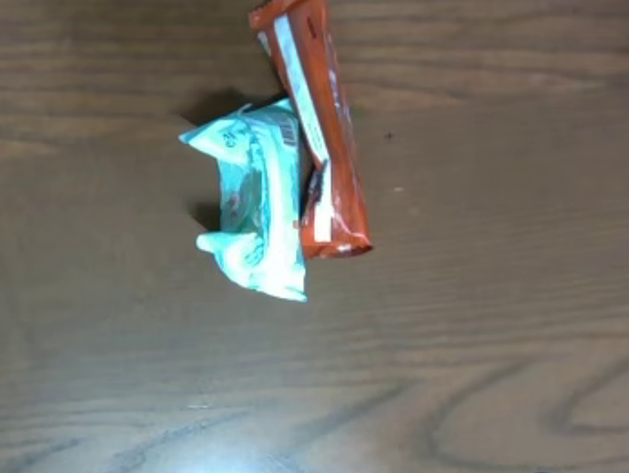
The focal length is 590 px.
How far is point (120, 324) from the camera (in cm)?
37.5
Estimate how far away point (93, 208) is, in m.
0.374
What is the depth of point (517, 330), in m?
0.400
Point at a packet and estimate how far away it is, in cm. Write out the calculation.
Location: (249, 139)
Endpoints: (236, 112), (264, 292)
Size in pixels = sqrt((264 - 236)**2 + (292 - 112)**2) = 182 px
Actual size ~ 10.6 cm
Distance from the camera = focal length * actual size / size in pixels = 590 * 10.6 / 182 = 34.4 cm
